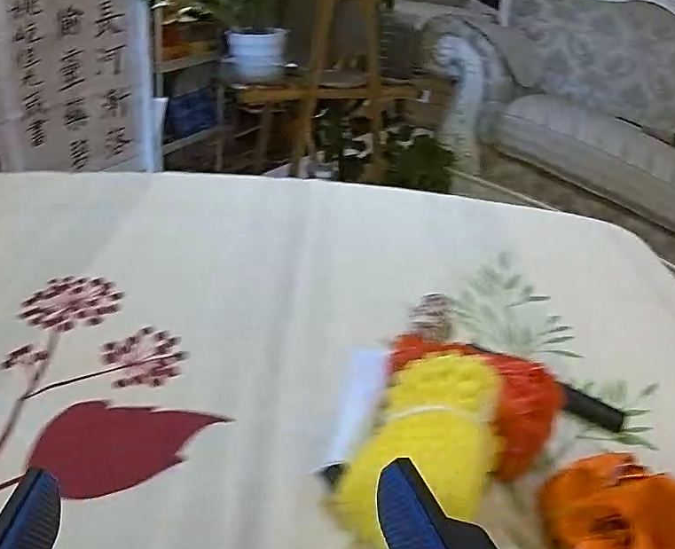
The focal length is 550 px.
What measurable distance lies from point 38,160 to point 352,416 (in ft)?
3.245

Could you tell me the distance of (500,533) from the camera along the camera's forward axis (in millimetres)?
193

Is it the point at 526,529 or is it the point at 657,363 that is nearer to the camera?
the point at 526,529

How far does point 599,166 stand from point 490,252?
4.615 feet

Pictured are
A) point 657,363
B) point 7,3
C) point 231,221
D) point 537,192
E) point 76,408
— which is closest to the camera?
point 76,408

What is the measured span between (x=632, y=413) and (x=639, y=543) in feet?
0.434

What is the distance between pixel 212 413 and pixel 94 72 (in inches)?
39.87

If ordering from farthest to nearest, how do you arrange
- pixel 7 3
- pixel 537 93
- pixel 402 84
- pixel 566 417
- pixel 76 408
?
pixel 537 93
pixel 402 84
pixel 7 3
pixel 566 417
pixel 76 408

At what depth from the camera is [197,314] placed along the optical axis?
0.936ft

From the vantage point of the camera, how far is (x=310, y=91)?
1.360 metres

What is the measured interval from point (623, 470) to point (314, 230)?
26.2cm

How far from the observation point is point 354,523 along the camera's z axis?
0.176m

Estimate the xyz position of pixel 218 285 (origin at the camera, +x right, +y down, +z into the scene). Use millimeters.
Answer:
(-69, 6, 311)

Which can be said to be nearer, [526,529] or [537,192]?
[526,529]

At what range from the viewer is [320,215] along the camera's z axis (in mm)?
406

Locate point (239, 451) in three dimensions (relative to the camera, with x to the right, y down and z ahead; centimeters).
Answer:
(-3.8, 7.2, 21.1)

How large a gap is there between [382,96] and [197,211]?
1190mm

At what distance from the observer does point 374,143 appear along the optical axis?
5.099ft

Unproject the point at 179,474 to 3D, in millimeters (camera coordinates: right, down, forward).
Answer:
(-60, 78, 195)

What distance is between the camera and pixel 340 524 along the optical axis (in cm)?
18.8

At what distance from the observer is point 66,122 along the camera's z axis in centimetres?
99.1

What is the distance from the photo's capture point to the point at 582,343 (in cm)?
31.2

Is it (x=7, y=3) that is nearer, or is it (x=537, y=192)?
(x=7, y=3)
